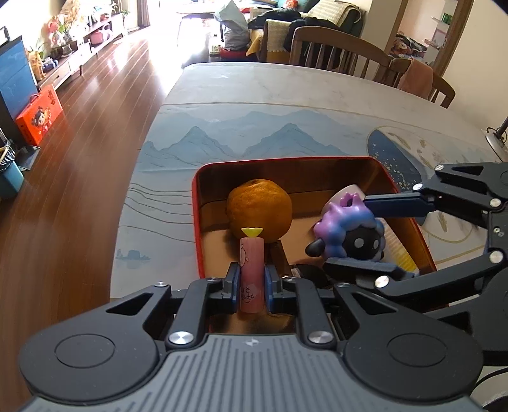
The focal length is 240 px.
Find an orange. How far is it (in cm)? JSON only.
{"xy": [258, 203], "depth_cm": 17.3}
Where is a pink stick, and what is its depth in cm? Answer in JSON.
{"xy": [251, 246], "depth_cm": 15.8}
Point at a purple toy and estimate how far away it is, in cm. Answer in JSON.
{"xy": [348, 230], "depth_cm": 14.2}
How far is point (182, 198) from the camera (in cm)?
24.0
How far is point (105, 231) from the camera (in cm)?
101.0
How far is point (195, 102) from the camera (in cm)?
34.4
